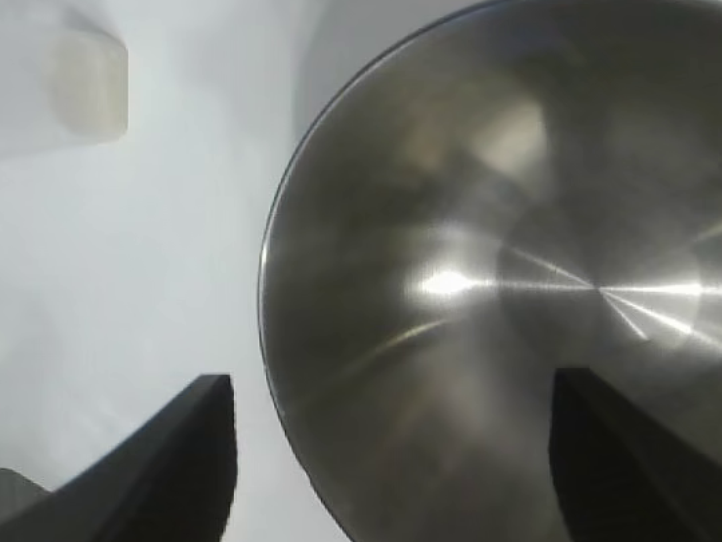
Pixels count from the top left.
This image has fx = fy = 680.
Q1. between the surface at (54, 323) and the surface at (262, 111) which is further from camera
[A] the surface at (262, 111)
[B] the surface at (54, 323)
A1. B

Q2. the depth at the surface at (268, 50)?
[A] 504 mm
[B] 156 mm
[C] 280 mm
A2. C

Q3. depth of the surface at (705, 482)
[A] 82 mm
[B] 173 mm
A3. A

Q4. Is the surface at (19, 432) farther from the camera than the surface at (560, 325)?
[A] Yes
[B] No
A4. A

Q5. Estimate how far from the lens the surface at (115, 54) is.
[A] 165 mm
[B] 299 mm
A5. B

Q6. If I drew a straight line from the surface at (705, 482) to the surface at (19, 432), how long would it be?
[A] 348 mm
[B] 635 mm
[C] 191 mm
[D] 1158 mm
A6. A

